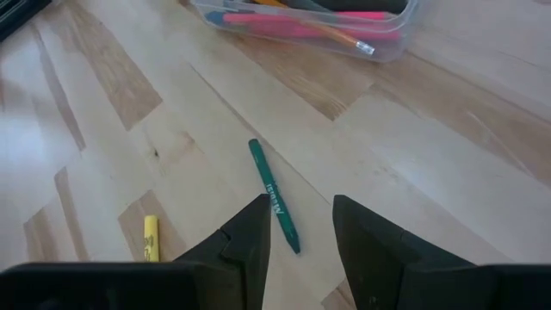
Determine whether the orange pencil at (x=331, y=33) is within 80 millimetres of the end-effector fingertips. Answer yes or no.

no

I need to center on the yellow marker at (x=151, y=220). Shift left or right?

left

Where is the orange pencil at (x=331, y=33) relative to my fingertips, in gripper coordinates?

0.035 metres right; 0.071 metres up; 0.158 metres forward

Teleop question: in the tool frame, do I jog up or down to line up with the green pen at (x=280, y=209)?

down

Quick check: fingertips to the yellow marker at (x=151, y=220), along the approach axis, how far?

~0.085 metres

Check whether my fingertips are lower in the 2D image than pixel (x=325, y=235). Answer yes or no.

no

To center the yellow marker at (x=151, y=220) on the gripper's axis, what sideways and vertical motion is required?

0.105 metres left; 0.063 metres down

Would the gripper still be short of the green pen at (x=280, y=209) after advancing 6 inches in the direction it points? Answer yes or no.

no

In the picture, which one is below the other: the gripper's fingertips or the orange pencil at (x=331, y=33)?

the gripper's fingertips

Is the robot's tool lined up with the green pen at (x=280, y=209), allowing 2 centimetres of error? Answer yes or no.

no

